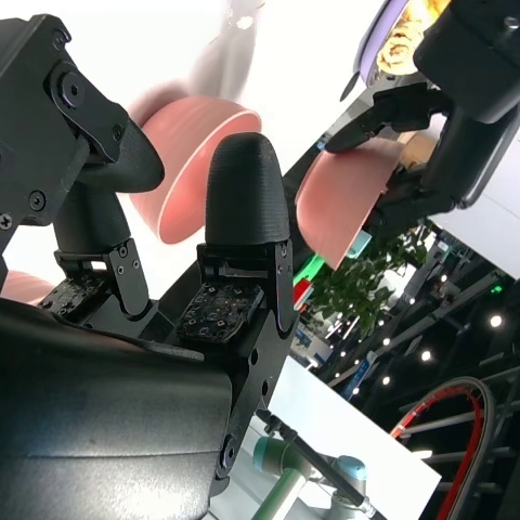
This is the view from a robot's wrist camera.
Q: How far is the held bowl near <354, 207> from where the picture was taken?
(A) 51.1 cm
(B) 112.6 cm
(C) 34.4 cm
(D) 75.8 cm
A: C
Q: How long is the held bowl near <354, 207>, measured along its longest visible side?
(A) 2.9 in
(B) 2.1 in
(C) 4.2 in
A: C
